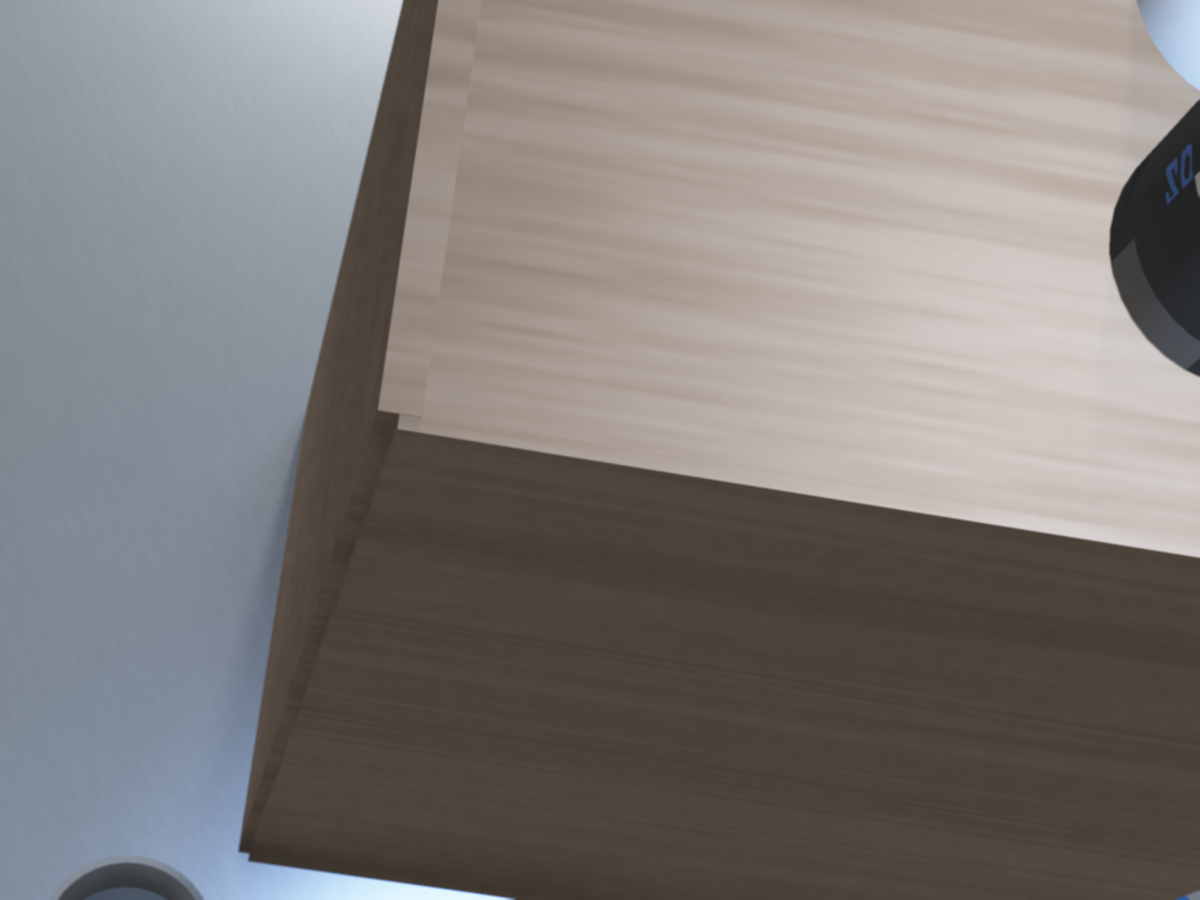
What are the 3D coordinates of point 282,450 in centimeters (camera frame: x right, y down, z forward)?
(-14.7, 0.0, 144.9)

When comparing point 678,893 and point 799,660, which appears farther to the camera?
point 678,893

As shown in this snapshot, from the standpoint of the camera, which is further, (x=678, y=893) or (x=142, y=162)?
(x=142, y=162)

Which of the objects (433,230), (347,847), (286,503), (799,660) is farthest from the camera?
(286,503)

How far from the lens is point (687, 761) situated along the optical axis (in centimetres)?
104.6

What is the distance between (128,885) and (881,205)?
73.6 cm

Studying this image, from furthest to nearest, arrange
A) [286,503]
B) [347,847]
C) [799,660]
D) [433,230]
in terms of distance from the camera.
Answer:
[286,503] > [347,847] > [799,660] > [433,230]

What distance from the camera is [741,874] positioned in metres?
1.263

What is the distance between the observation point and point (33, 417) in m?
1.435

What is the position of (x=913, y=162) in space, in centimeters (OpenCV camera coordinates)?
(7.4, -6.8, 74.4)

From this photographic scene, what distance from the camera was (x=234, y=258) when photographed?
147.0cm

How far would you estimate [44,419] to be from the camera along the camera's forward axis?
1436 mm

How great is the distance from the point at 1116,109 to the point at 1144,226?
5.0cm

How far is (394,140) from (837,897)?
0.520 metres

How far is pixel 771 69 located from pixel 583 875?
63.5 centimetres

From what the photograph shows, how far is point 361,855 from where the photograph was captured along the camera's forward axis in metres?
1.339

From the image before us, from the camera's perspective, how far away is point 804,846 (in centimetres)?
118.0

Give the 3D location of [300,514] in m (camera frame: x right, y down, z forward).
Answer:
(-0.120, 0.026, 1.250)

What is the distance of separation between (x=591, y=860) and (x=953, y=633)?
472 mm

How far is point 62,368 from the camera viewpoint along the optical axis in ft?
4.736

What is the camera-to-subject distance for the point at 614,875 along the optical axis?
1.307m

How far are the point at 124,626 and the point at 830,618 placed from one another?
25.59 inches

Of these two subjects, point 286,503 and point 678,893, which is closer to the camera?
point 678,893
